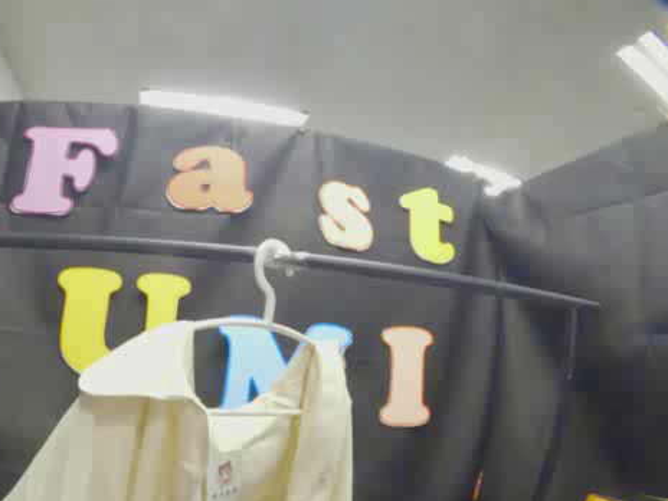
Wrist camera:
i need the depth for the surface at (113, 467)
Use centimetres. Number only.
29
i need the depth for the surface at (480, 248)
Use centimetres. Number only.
159
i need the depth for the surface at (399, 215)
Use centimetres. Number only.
155
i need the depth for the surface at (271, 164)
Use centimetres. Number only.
145
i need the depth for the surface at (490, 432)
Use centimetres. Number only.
129
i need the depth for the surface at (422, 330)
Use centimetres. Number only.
136
